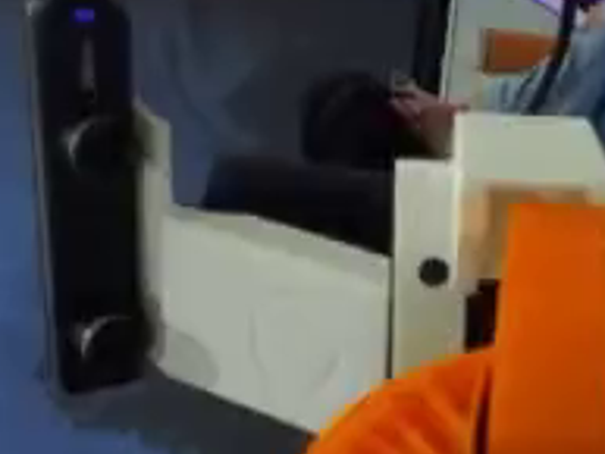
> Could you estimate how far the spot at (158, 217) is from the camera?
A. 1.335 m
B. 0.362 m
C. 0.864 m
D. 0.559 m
B
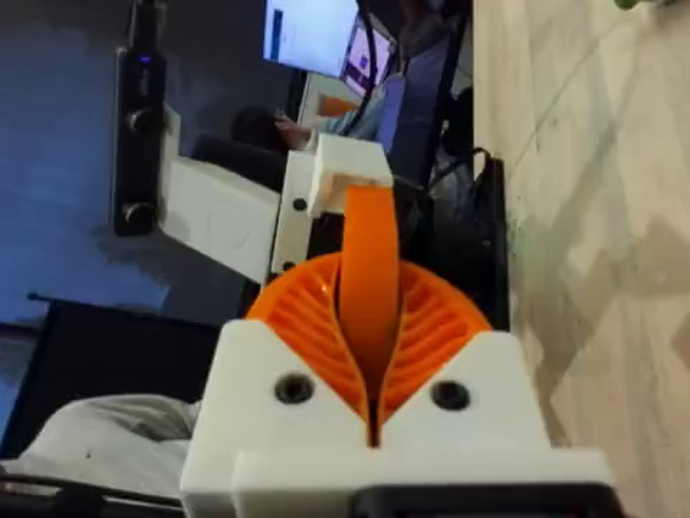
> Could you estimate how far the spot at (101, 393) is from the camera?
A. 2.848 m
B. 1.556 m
B
